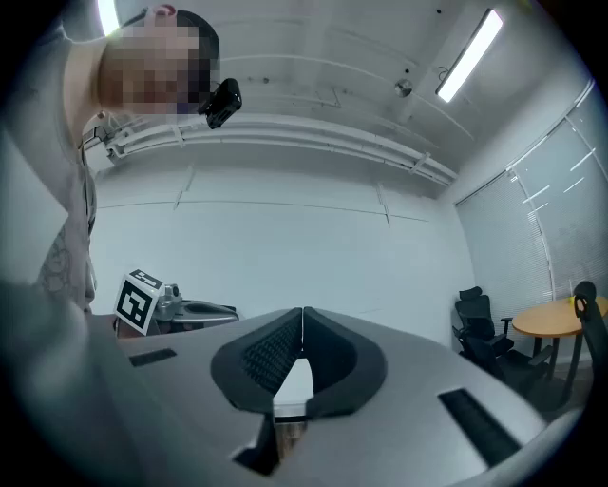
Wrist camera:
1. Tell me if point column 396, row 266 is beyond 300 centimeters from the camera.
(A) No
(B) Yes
(A)
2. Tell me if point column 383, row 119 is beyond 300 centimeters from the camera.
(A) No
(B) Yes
(A)
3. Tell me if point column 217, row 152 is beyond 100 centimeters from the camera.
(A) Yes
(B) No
(A)
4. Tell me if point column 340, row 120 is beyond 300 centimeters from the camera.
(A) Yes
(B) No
(B)
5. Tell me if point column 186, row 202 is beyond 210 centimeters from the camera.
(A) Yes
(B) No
(B)
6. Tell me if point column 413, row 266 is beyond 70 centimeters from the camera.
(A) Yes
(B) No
(A)
